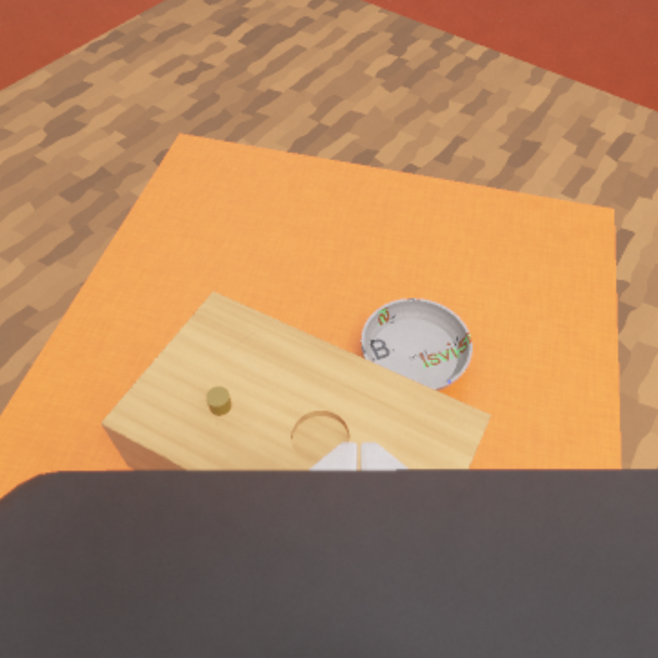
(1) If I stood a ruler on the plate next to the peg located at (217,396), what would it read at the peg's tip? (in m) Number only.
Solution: 0.009
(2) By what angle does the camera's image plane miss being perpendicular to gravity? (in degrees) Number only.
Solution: 36
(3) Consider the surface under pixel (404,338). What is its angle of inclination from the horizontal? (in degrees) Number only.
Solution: 0
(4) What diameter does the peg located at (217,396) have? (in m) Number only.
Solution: 0.010
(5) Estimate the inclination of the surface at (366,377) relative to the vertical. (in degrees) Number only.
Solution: 90
